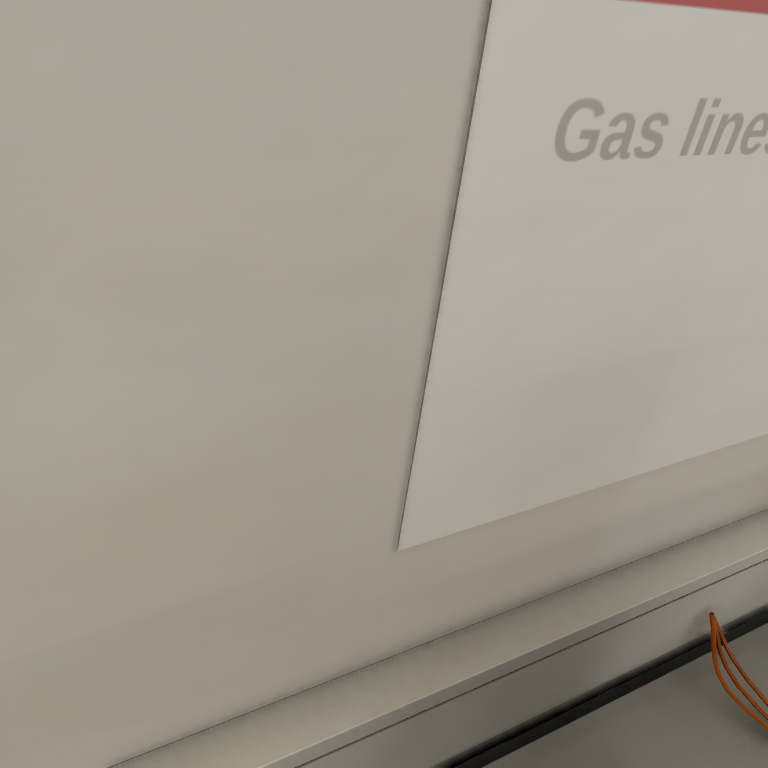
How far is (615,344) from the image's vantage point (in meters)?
0.481

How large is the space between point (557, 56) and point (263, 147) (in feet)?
0.525

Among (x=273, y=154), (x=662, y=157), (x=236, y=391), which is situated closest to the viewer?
(x=273, y=154)

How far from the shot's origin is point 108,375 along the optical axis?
315 mm

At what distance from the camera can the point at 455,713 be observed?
2.112 feet

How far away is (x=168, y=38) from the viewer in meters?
0.244

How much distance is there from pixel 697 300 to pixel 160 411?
0.411 m

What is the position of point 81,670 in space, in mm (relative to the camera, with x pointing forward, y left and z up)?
(432, 210, -199)

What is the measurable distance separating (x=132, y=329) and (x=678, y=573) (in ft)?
2.267

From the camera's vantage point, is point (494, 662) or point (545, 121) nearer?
point (545, 121)

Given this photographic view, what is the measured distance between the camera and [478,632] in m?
0.649

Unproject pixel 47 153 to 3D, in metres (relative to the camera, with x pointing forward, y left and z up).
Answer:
(0.249, 0.135, 0.092)

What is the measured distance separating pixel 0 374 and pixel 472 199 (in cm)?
25.5

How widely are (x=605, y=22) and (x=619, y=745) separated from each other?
838mm

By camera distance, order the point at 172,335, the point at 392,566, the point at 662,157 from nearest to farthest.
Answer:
the point at 172,335 → the point at 662,157 → the point at 392,566

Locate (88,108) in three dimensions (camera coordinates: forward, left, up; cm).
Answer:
(24.6, 11.7, 10.9)

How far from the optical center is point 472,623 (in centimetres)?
65.6

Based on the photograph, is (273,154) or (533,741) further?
(533,741)

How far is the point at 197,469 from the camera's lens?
1.230ft

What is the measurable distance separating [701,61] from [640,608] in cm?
57.2

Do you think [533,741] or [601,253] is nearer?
[601,253]

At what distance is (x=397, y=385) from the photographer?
408mm

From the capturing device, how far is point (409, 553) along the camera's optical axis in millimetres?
528
